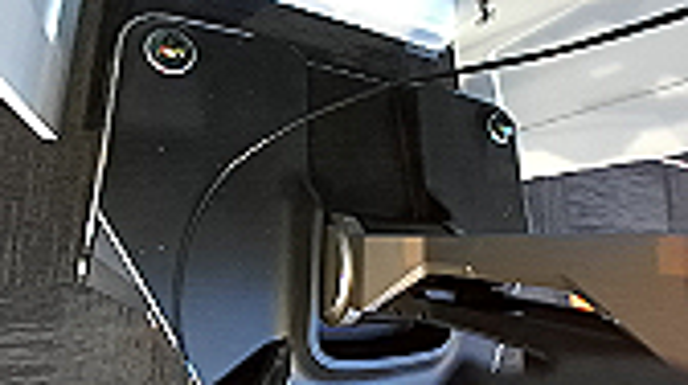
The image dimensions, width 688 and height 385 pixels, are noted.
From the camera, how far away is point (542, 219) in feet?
3.613

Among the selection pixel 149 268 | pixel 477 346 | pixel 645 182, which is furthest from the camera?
pixel 645 182

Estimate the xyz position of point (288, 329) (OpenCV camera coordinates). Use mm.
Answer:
(-57, 143, 413)

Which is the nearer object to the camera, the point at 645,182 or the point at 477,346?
the point at 477,346

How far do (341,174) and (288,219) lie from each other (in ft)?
0.408

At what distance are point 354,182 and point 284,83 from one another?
0.545 feet

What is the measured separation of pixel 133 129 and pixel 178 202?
9.1 centimetres

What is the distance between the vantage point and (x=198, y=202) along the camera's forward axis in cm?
40.4

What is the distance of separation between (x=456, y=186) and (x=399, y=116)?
5.85 inches

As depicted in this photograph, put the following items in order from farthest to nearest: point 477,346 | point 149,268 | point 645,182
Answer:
point 645,182
point 477,346
point 149,268

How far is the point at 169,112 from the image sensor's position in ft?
1.348

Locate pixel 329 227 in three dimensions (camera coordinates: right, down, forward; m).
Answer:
(-0.011, 0.028, 0.411)

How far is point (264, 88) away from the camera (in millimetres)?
473

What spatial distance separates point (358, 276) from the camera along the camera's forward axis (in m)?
0.360

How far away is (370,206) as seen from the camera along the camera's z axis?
53.5 centimetres

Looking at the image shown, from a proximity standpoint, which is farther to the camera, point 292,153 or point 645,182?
point 645,182

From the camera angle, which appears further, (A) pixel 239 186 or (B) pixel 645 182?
(B) pixel 645 182

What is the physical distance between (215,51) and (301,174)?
0.185m

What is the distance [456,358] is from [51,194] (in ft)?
2.228

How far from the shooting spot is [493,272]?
24.2 cm

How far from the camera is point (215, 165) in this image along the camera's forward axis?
0.421 metres

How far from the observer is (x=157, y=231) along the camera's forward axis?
381 millimetres

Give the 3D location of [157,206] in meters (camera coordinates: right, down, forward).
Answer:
(-0.192, 0.004, 0.387)
